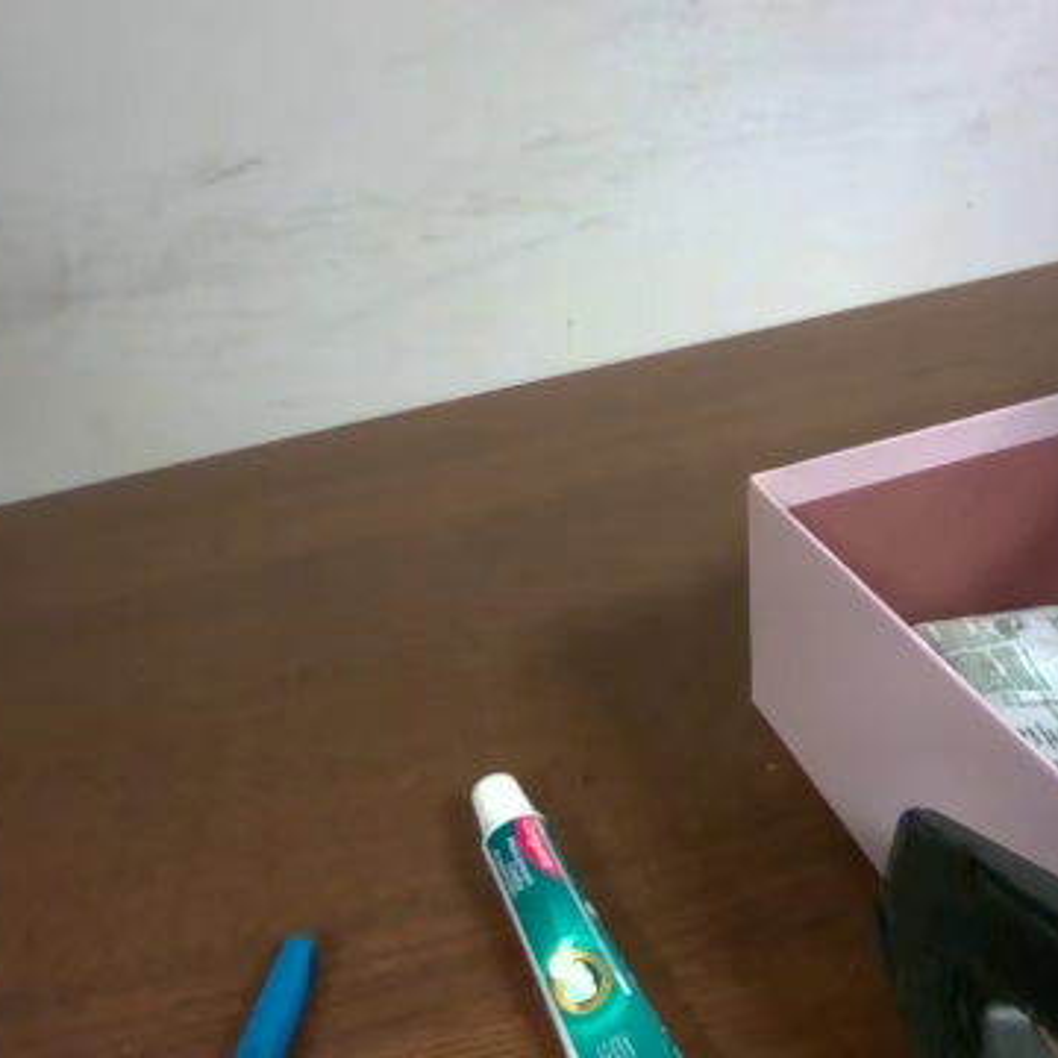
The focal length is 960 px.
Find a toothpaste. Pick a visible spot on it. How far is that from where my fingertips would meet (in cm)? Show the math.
Where the fingertips would meet: at (418, 868), depth ≈ 9.5 cm
Toothpaste: at (548, 912), depth ≈ 26.0 cm
Ahead = object depth − fingertip depth = 26.0 − 9.5 = 16.5 cm
Right of the fingertips ≈ 3.4 cm
Down from the fingertips ≈ 7.0 cm
Straight-line distance = √(ahead² + right² + down²) = √(16.5² + 3.4² + 7.0²) = 18.2 cm
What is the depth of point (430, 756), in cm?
34.9
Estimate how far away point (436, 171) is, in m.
0.546
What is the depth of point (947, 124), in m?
0.565
